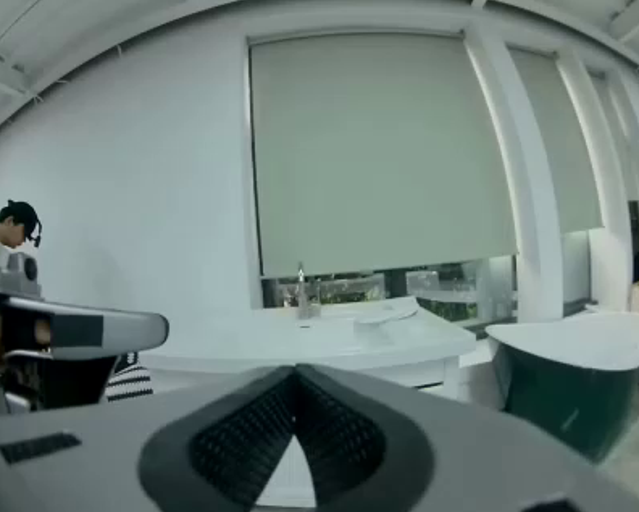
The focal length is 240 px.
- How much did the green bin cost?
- The photo doesn't show what the green bin cost.
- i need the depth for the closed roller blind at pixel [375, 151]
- 1.27 meters
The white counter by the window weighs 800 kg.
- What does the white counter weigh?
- 800 kg
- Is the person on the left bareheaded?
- No, the person is wearing a dark cap.
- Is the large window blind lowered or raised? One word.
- Lowered
